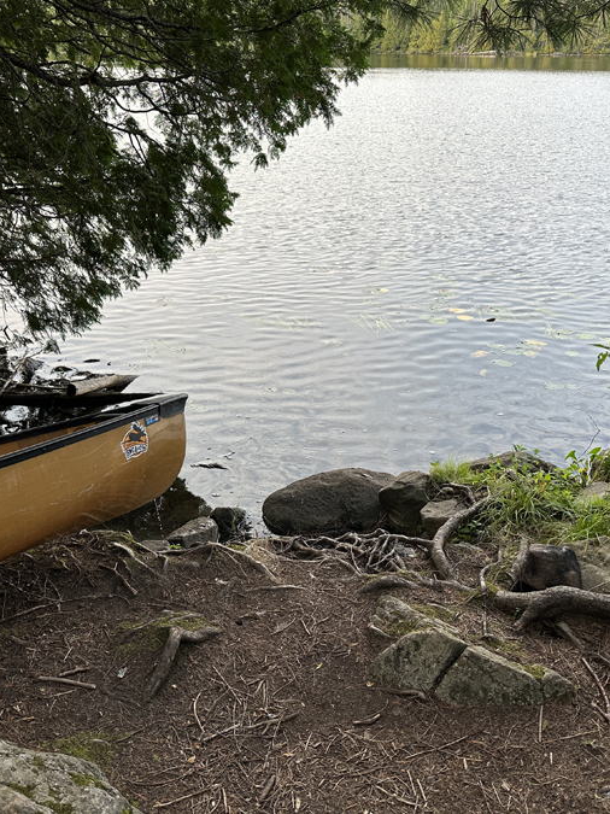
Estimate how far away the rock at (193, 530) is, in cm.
538.3
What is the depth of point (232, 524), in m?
5.99
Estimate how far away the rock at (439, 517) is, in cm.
516.4
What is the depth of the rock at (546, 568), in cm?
374.2
